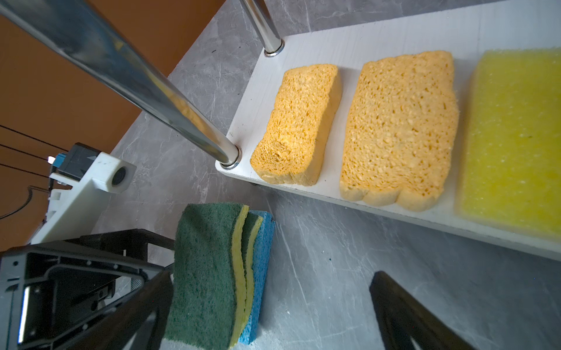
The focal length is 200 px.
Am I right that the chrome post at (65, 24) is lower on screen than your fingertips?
No.
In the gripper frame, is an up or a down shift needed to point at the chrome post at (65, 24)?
Up.
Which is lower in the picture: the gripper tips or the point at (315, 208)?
The gripper tips.
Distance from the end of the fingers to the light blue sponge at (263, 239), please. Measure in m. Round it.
0.13 metres.
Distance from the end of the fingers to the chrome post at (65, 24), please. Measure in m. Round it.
0.16 metres.
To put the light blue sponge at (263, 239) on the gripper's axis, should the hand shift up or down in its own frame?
Down.
